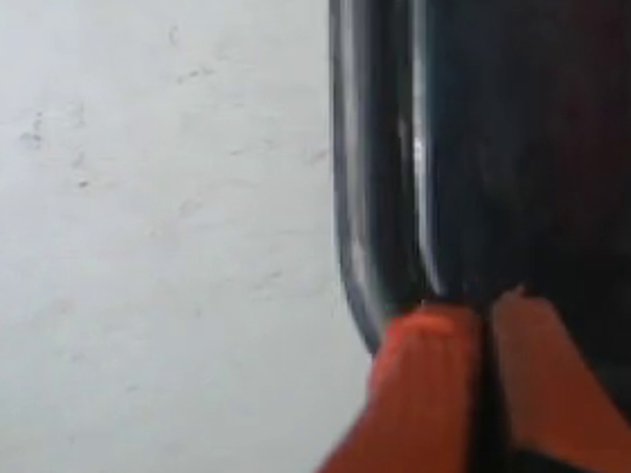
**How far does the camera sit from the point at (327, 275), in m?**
0.257 m.

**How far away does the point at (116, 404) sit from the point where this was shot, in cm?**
I'd estimate 27.4 cm.

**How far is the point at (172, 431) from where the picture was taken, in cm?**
Looks like 27.3 cm.

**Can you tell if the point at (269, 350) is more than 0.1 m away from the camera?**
Yes.

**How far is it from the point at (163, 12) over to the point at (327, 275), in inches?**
I'd say 2.7 in.

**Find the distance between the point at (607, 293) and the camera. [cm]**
Estimated at 24.3 cm.

